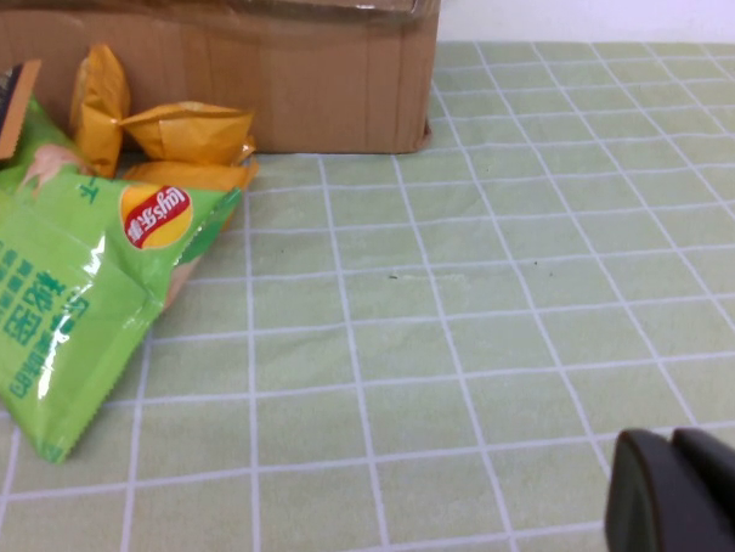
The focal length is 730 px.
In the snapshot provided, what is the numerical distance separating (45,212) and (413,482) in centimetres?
19.2

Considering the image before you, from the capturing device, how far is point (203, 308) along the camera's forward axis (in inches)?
14.76

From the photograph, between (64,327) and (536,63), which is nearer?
(64,327)

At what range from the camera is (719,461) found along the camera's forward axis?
10.2 centimetres

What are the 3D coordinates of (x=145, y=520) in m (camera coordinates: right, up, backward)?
(-0.085, -0.094, -0.285)

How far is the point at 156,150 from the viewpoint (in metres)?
0.420

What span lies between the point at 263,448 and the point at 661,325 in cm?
21.1

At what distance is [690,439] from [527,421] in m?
0.224

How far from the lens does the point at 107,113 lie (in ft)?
1.294

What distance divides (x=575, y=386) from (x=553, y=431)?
0.030 metres

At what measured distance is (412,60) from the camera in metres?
0.446

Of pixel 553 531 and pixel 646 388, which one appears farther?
pixel 646 388

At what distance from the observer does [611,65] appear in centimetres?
60.9

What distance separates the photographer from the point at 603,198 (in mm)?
463

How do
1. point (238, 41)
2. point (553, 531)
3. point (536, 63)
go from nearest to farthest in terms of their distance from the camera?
1. point (553, 531)
2. point (238, 41)
3. point (536, 63)

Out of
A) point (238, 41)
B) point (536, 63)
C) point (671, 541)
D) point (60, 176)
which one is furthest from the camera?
point (536, 63)

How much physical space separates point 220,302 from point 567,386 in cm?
17.7

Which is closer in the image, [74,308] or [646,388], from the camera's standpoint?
[74,308]

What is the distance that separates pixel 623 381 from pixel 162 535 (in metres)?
0.215

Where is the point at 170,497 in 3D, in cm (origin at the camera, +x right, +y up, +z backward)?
(-7.8, -8.8, -29.3)

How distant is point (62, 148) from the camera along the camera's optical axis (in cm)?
34.2

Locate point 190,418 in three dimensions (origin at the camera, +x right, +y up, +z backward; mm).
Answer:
(-77, -62, -322)

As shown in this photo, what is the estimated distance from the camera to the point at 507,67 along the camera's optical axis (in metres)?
0.600
